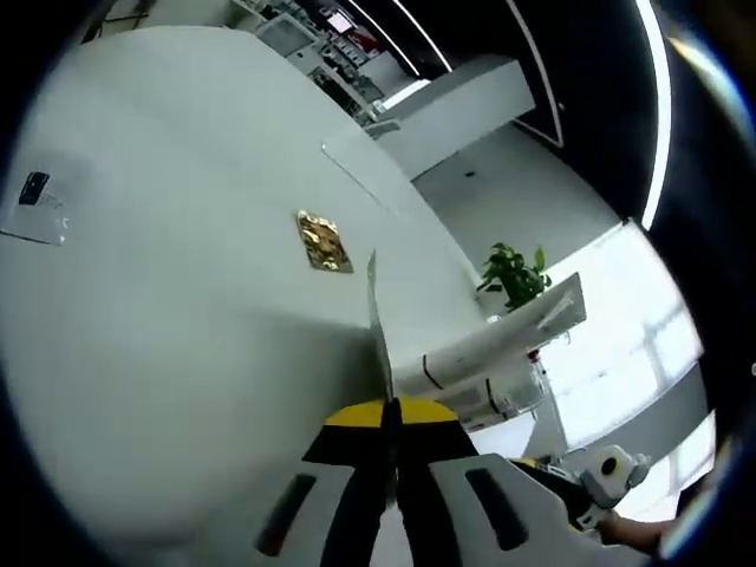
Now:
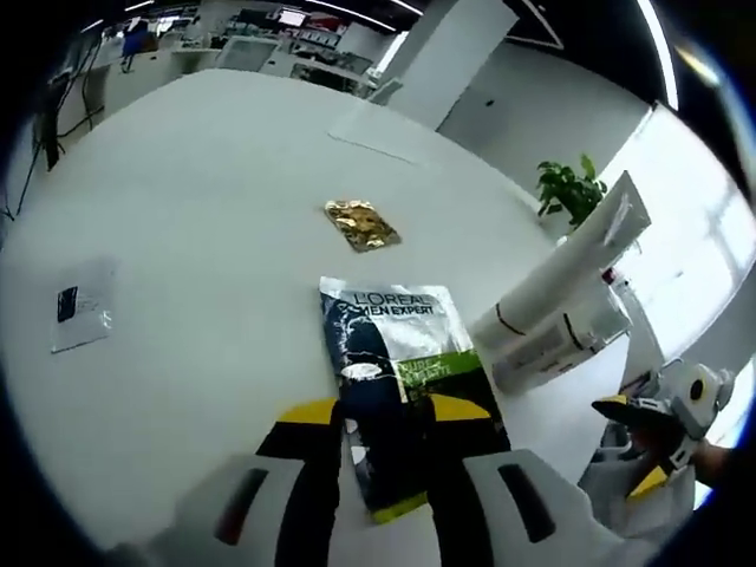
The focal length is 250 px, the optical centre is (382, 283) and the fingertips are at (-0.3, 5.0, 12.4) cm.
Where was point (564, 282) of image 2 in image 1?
[492, 351]
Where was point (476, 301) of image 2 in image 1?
[404, 351]
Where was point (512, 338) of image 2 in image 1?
[431, 389]
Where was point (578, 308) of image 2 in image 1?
[500, 377]
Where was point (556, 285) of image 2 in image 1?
[485, 351]
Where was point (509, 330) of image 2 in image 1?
[430, 381]
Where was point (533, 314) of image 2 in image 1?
[457, 372]
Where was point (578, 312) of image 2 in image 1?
[499, 380]
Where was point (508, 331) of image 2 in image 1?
[429, 382]
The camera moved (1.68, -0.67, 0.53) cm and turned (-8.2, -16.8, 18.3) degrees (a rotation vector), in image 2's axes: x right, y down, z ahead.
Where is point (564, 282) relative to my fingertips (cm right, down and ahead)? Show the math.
Match in image 1: (492, 351)
Lens distortion: too large to triangulate
Depth by eye ≈ 15.0 cm
Right of the camera ≈ 13.5 cm
Down from the camera ≈ 0.0 cm
Offset = (right, down, depth) - fingertips = (13.5, 0.0, 15.0) - (-0.3, 5.0, 12.4) = (13.8, -5.0, 2.6) cm
Between the fingers? no
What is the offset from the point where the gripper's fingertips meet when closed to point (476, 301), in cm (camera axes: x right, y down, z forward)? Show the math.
Match in image 1: (404, 351)
Lens distortion: too large to triangulate
Depth by eye ≈ 25.0 cm
Right of the camera ≈ 9.9 cm
Down from the camera ≈ 1.9 cm
Offset = (right, down, depth) - fingertips = (9.9, 1.9, 25.0) - (-0.3, 5.0, 12.4) = (10.2, -3.1, 12.6) cm
Between the fingers? no
